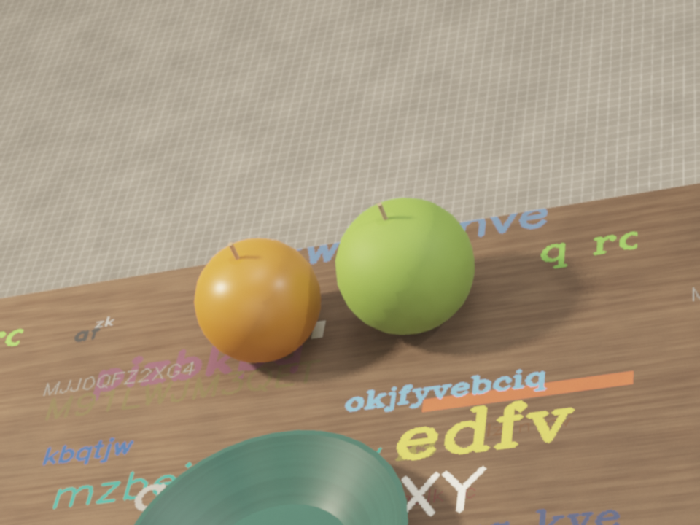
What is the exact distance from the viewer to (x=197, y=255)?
2273mm

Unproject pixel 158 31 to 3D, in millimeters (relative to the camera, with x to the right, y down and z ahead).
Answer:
(-268, -323, 2689)

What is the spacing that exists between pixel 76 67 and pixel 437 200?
71.4cm

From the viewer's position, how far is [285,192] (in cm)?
231.0

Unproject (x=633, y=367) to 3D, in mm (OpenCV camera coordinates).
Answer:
(139, 51, 943)

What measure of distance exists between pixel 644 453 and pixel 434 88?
1.501m

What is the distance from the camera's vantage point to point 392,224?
3.210ft

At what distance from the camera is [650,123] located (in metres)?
2.180

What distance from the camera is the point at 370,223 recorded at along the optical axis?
98.6 centimetres

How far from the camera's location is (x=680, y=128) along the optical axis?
7.072ft

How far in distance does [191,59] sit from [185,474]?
1.697 meters

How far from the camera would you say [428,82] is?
7.821 feet

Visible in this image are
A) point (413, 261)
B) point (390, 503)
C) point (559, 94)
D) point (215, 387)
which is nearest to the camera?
point (390, 503)

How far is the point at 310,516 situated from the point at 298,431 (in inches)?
1.77

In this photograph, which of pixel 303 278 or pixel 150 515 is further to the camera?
pixel 303 278

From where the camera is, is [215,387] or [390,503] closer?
[390,503]

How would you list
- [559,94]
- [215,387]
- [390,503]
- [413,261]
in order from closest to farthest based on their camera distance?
[390,503]
[413,261]
[215,387]
[559,94]

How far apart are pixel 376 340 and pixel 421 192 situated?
3.973 feet

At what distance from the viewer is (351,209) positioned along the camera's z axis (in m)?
2.242

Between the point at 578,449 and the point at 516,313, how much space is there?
10.8cm

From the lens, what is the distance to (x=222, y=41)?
8.572ft

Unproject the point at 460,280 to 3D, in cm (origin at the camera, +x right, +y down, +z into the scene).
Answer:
(5.6, 0.9, 98.2)
